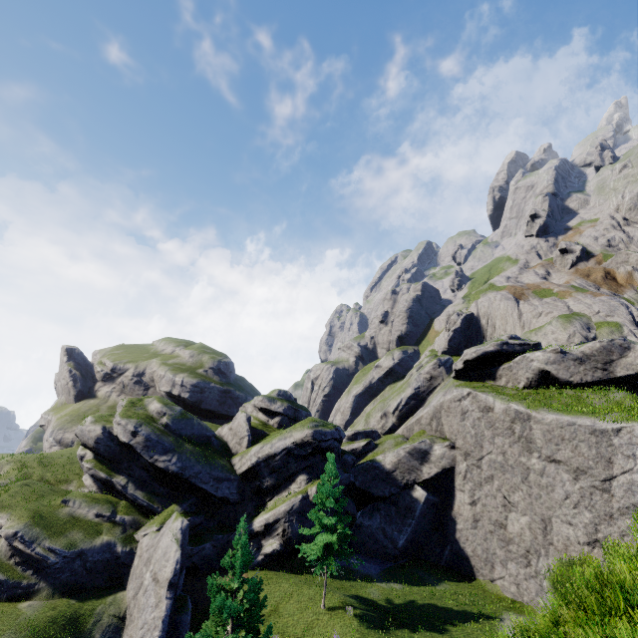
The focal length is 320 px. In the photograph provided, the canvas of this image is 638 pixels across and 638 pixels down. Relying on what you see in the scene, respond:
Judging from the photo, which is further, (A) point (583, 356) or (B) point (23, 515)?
(A) point (583, 356)

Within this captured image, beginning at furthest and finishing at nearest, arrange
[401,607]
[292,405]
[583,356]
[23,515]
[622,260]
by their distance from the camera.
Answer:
1. [622,260]
2. [292,405]
3. [583,356]
4. [23,515]
5. [401,607]

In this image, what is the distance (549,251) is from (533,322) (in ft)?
121

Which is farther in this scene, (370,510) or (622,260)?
(622,260)

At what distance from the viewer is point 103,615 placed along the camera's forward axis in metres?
23.8

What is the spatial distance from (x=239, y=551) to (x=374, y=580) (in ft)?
69.1

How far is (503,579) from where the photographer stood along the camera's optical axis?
91.9ft

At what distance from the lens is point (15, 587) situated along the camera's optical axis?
23688mm

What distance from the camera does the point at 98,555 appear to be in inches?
1053

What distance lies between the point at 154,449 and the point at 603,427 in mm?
38262

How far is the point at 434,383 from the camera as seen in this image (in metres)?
51.1

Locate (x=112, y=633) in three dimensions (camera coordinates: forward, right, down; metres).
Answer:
(23.23, -15.07, 22.91)

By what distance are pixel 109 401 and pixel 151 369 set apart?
8878 millimetres

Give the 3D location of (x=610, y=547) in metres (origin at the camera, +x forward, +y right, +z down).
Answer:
(20.20, 18.47, 14.49)

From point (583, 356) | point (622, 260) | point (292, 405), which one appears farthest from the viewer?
point (622, 260)

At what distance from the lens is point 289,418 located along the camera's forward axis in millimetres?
43312

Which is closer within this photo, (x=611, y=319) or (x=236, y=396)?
(x=611, y=319)

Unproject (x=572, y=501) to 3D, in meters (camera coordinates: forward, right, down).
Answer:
(23.80, 18.93, 13.65)

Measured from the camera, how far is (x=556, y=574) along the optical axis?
19594 mm

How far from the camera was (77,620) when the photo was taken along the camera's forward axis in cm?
2306

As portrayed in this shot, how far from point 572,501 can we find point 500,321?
40.6 metres

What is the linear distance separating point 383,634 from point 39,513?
29269 millimetres

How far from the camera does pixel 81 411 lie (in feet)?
185
